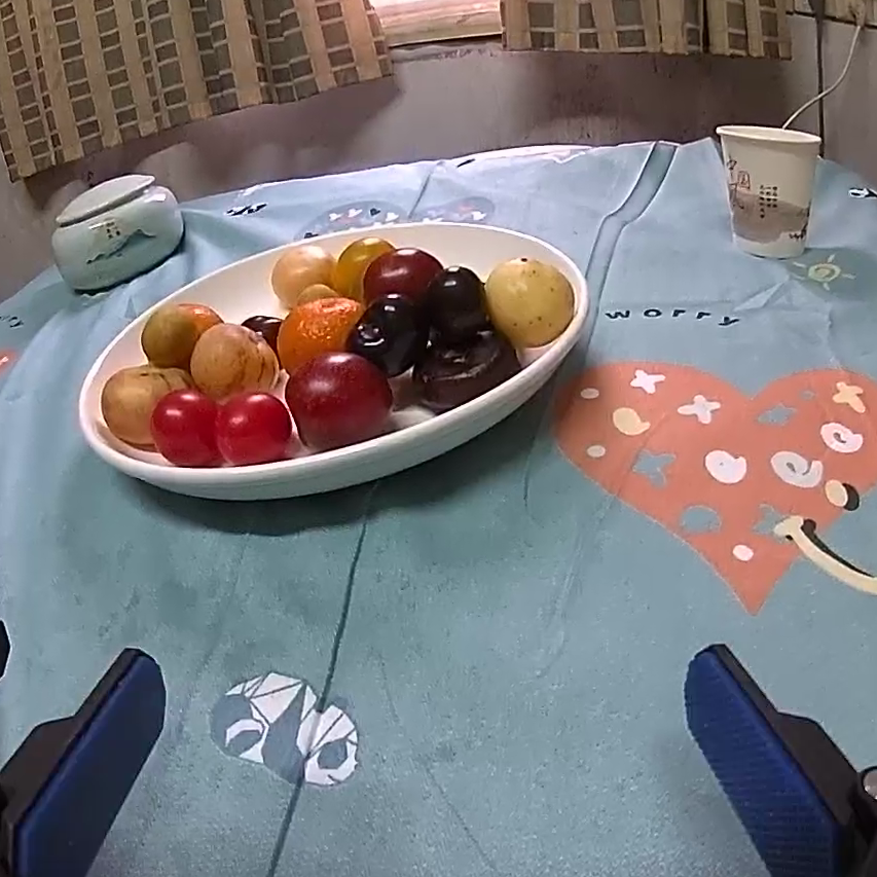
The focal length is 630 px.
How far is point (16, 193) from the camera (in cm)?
116.4
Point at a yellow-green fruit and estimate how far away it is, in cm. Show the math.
Pixel: (525, 292)
Opposite edges: (495, 267), (560, 332)
Size in the image = √((560 - 495)² + (332 - 267)²) = 92 px
Actual size ≈ 3.8 cm
Distance = focal length × actual size / size in the image = 630 × 3.8 / 92 = 26.0 cm
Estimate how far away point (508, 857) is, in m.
0.13
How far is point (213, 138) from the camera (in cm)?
107.3
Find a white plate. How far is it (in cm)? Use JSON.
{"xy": [240, 292], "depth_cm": 38.3}
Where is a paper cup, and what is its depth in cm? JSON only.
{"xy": [771, 161], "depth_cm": 31.7}
